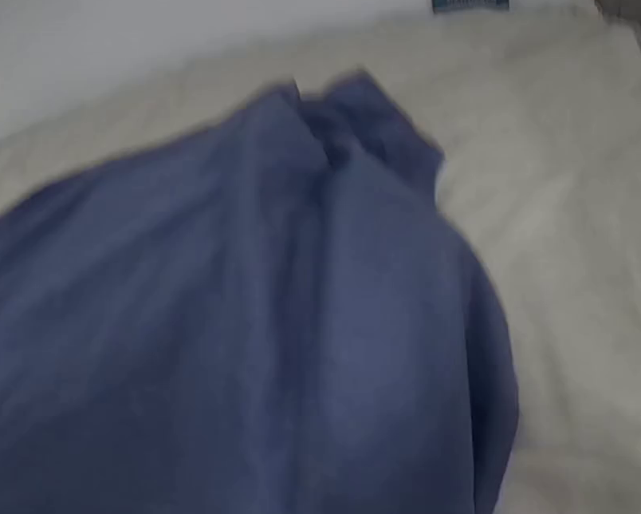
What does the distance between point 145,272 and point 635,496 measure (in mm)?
341

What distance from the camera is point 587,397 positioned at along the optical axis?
0.191 m

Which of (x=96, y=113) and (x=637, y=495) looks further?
(x=96, y=113)

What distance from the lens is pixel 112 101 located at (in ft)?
2.782

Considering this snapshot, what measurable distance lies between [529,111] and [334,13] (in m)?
0.734

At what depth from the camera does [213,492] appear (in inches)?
7.71

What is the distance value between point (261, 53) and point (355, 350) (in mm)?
738

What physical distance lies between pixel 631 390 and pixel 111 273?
37.1 centimetres

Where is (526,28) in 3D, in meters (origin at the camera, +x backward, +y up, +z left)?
(-0.669, 0.409, -0.313)

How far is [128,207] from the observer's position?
42.3 centimetres

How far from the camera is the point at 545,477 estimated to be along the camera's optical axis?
16.7 cm

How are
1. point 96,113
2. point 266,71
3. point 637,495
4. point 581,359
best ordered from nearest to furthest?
point 637,495 → point 581,359 → point 266,71 → point 96,113

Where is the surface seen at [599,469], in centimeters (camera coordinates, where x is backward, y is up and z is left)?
(-16.1, -9.4, -12.4)

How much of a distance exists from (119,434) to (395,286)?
0.587ft

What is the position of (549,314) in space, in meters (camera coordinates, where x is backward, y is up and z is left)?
(-0.235, -0.030, -0.131)

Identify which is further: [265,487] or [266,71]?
[266,71]

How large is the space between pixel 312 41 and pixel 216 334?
0.698 meters

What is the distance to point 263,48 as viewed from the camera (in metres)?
0.847

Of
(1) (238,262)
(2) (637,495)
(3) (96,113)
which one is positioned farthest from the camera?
(3) (96,113)

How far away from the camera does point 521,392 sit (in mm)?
205

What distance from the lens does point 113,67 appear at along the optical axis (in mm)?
1059

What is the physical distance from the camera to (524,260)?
0.269 m

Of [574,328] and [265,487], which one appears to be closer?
[265,487]
